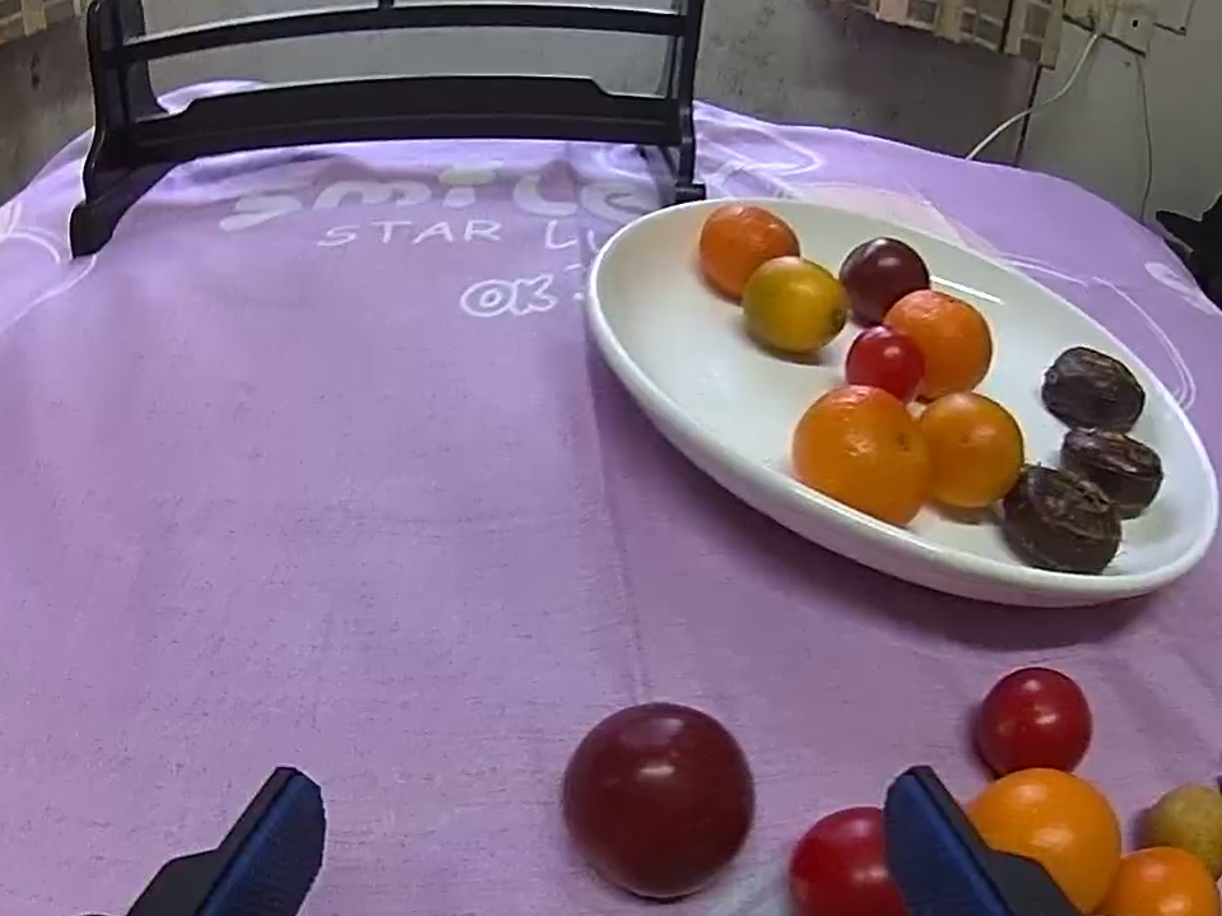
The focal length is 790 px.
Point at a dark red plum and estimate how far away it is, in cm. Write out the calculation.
Pixel: (659, 800)
Opposite edges: (590, 867), (727, 730)
Size in pixels = √((727 − 590)² + (867 − 730)²) = 194 px
Real size ≈ 3.7 cm
Distance from the camera = focal length × real size / size in pixels = 790 × 3.7 / 194 = 15.1 cm
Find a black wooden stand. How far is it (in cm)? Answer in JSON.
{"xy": [385, 103], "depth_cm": 38.6}
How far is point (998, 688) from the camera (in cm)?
17.7
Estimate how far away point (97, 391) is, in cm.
24.6
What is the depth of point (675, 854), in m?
0.14
